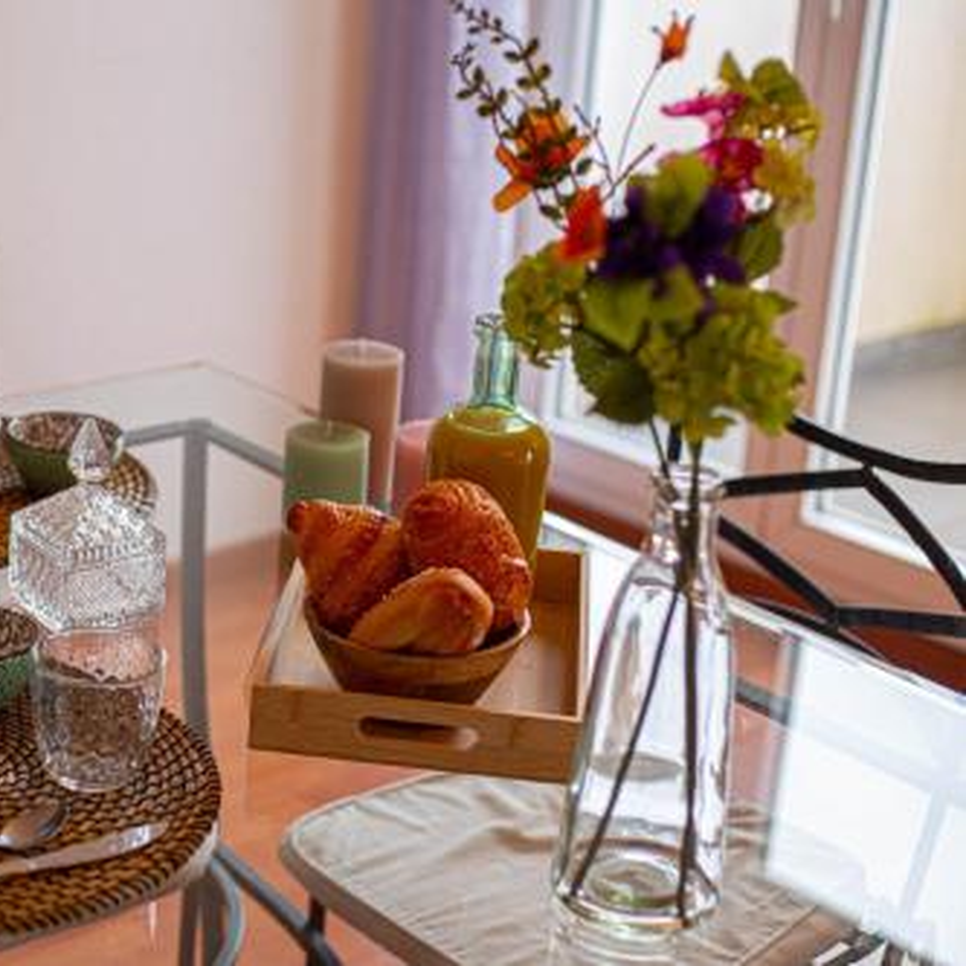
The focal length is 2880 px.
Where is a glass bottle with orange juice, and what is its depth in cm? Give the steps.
Location: (494, 436)
Endpoints: (480, 317), (529, 564)
Size in the image = sqrt((529 - 480)**2 + (564 - 317)**2) = 252 px
Real size ~ 18.0 cm
Distance = focal length * real size / size in the image = 2880 * 18.0 / 252 = 205.7 cm
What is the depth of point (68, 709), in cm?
181.7
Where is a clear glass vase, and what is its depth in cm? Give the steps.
Location: (654, 741)
Endpoints: (625, 950), (688, 468)
Size in the image = sqrt((688 - 625)**2 + (950 - 468)**2) = 486 px
Real size ~ 29.5 cm
Distance = focal length * real size / size in the image = 2880 * 29.5 / 486 = 174.8 cm
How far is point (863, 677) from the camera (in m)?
2.111
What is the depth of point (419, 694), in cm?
189.7
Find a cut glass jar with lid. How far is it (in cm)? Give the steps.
Location: (88, 549)
Endpoints: (85, 422), (97, 625)
Size in the image = sqrt((97 - 85)**2 + (625 - 422)**2) = 203 px
Real size ~ 14.7 cm
Distance = focal length * real size / size in the image = 2880 * 14.7 / 203 = 208.6 cm
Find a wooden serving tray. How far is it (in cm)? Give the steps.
Location: (424, 726)
Endpoints: (250, 709), (584, 683)
Size in the image = sqrt((584 - 250)**2 + (709 - 683)**2) = 335 px
Real size ~ 22.1 cm
Distance = focal length * real size / size in the image = 2880 * 22.1 / 335 = 190.0 cm
